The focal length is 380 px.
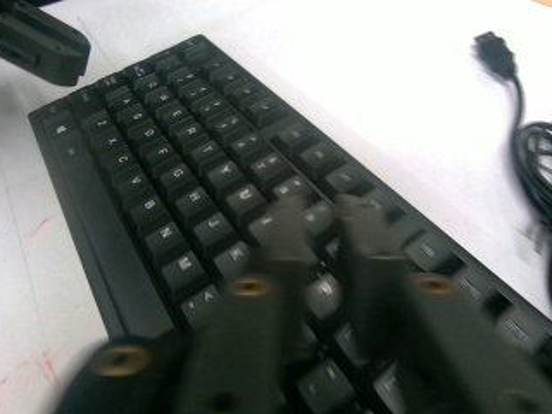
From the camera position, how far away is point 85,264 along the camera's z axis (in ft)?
0.537

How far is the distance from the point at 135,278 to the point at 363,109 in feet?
0.521

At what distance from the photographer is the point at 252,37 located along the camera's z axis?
0.290 meters

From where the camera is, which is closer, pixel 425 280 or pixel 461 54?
pixel 425 280

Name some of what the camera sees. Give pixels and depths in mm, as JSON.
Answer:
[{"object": "keyboard", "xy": [171, 173], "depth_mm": 182}]

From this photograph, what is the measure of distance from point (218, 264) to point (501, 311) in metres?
0.099

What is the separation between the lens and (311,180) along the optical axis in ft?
0.566

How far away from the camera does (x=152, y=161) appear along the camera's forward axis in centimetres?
18.9

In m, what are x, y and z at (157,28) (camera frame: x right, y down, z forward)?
(-0.099, -0.150, 0.315)

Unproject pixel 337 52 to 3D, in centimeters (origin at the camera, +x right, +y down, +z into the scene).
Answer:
(4.4, -11.0, 26.6)

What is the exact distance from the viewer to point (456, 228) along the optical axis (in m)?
0.170

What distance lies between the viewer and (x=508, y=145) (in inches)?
7.76

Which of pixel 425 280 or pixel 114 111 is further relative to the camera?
pixel 114 111

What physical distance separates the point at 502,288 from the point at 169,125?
0.565 ft

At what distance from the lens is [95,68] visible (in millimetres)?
287

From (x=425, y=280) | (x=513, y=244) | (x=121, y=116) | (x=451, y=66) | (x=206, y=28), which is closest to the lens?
(x=425, y=280)

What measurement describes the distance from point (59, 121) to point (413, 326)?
0.228m

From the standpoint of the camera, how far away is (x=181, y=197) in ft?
0.562
